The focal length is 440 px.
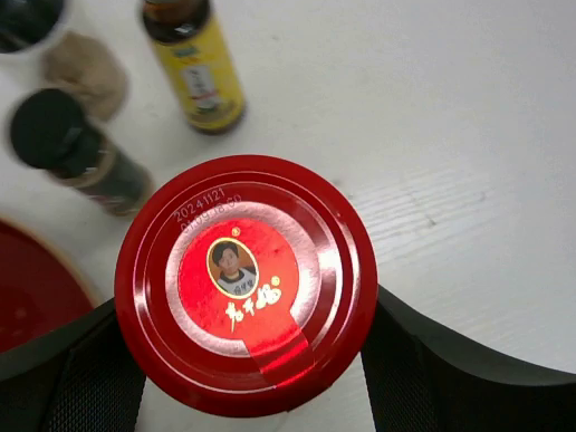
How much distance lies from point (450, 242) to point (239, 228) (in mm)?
217

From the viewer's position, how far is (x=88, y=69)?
0.900 feet

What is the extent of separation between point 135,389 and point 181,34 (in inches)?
6.52

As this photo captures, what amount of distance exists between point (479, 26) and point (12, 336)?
1.280 feet

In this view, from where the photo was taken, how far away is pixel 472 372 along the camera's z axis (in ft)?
0.23

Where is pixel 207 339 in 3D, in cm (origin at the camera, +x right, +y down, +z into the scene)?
(-1.8, 2.7, 9.4)

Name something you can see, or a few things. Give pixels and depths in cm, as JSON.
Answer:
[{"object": "held red-capped jar", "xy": [246, 284], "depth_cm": 9.8}]

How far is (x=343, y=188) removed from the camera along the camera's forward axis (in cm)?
29.8

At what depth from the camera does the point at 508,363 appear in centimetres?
7.6

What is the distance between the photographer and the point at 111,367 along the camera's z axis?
0.326ft

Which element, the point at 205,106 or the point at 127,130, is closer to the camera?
the point at 205,106

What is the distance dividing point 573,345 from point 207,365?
26.1 centimetres

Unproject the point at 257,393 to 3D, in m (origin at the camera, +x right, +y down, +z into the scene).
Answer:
(-0.006, 0.037, 0.091)

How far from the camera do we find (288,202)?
0.11 meters

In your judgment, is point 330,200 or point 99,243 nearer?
point 330,200

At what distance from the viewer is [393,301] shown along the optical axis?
11.5 cm

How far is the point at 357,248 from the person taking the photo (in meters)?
0.10

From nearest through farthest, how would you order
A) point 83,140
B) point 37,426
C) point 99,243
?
1. point 37,426
2. point 83,140
3. point 99,243
